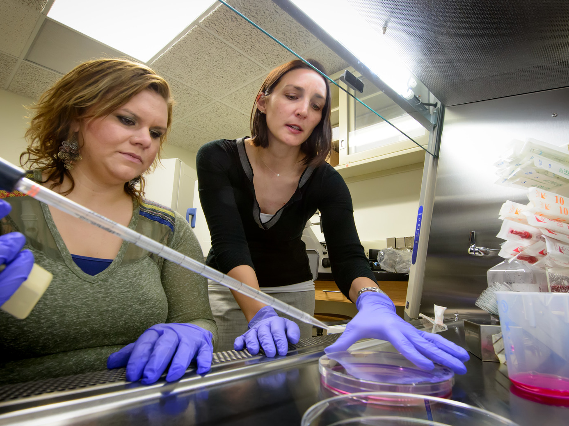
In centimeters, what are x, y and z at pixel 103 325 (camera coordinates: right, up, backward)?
(-45, -28, -81)

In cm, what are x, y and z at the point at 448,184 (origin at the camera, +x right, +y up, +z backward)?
(57, 10, -113)

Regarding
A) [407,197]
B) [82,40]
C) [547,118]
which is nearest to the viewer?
[547,118]

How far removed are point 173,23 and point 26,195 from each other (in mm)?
1419

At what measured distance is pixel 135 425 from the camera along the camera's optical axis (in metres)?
0.33

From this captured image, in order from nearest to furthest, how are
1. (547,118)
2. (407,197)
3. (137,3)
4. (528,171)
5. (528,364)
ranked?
(528,364) < (137,3) < (528,171) < (547,118) < (407,197)

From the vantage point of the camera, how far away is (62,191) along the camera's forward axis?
0.90 m

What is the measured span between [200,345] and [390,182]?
2.30 meters

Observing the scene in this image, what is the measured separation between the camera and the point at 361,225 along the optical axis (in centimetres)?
281

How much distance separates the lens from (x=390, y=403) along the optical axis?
392mm

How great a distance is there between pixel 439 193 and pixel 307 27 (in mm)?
805

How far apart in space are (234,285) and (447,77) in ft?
2.64

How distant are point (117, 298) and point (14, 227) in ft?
0.96

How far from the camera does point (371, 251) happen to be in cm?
236

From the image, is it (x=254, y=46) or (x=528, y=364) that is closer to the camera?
(x=528, y=364)

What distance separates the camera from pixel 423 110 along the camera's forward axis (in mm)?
1046

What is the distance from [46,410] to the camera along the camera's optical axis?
1.15 ft

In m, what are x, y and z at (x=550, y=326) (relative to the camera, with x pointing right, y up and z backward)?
(0.39, -0.17, -0.48)

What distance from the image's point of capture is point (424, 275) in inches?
44.4

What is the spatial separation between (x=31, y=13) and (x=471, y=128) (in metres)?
2.67

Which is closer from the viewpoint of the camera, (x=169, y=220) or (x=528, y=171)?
(x=528, y=171)

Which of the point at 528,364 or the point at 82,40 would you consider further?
the point at 82,40

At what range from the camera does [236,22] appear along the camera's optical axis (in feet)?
6.94
